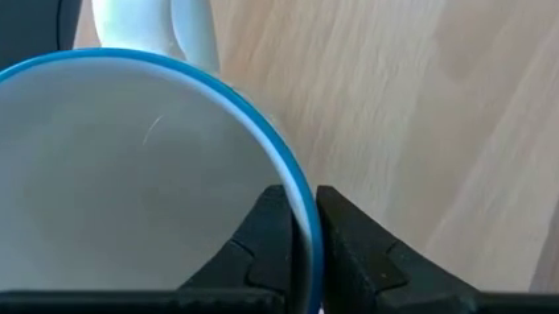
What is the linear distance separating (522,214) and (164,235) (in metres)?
0.15

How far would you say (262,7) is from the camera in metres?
0.17

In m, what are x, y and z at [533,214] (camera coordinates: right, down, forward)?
(0.109, 0.025, 0.188)

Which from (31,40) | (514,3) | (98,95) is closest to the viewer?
(98,95)

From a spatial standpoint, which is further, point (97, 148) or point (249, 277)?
point (97, 148)

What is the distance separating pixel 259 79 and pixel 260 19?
0.03 m

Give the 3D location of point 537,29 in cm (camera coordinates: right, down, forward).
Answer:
(10.6, -5.2, 17.5)

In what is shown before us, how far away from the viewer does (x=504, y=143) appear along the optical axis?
0.18 m

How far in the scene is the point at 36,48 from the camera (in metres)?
1.02

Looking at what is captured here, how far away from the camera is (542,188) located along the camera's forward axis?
0.609ft

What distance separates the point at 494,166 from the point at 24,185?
175mm

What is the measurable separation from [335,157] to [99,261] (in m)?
0.10

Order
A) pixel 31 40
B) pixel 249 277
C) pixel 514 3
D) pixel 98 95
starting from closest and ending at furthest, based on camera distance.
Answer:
pixel 249 277 → pixel 98 95 → pixel 514 3 → pixel 31 40

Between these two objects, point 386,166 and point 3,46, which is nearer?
point 386,166

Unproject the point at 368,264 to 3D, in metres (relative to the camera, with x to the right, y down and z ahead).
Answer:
(0.014, 0.017, 0.068)

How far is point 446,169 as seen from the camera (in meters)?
0.18

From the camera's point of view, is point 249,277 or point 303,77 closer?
point 249,277

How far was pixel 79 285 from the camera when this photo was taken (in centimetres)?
11.9

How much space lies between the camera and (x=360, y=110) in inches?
7.16

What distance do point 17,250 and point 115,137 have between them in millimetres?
39

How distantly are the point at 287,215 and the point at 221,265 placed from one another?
0.02 metres

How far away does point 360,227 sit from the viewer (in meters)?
0.08

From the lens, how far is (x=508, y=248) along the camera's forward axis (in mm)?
190
